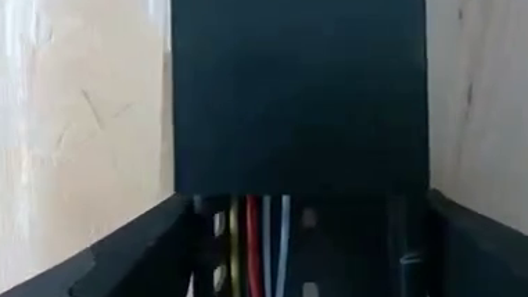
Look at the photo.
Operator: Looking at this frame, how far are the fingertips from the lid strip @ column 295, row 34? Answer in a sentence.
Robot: The straight-line distance between the gripper tips and the lid strip @ column 295, row 34 is 44 mm.
